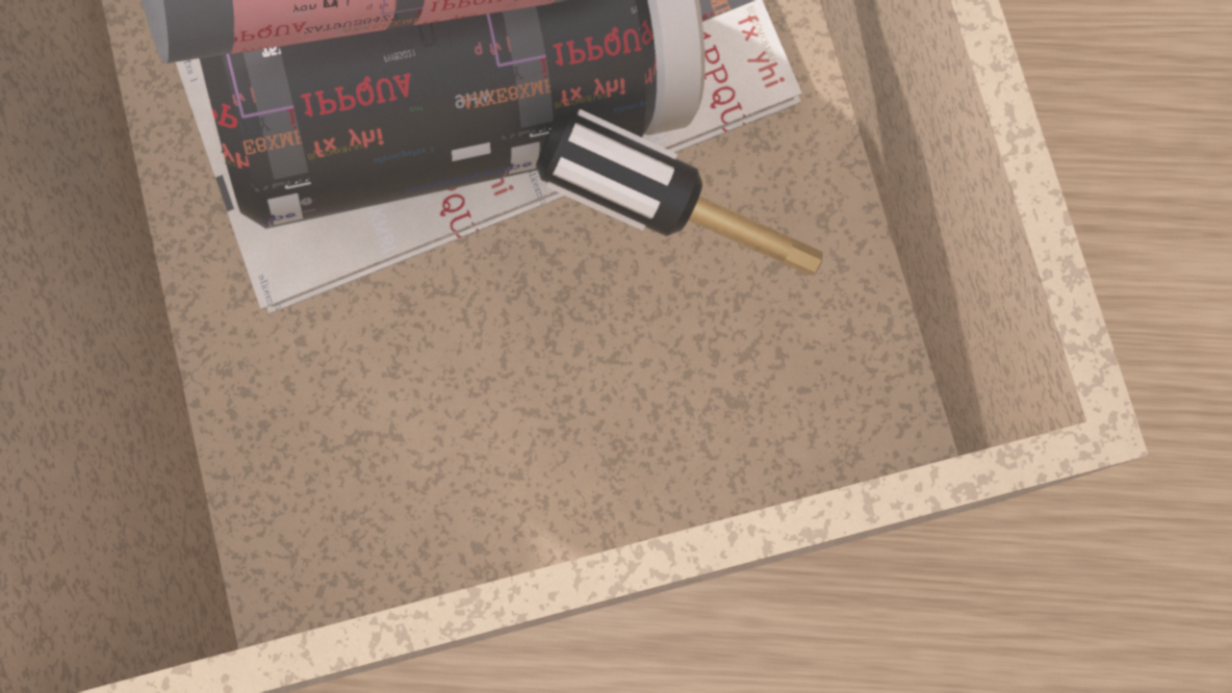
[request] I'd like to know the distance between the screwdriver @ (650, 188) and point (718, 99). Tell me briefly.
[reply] Straight-line distance, the screwdriver @ (650, 188) to point (718, 99): 8.9 cm.
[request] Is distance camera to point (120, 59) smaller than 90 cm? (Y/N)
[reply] Y.
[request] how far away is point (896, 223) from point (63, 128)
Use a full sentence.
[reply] The Euclidean distance from point (63, 128) to point (896, 223) measures 26.0 cm.
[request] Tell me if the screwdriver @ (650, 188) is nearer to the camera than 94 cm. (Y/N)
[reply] Y.
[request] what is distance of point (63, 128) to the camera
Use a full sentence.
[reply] The distance from the camera to point (63, 128) comes out to 44.9 cm.
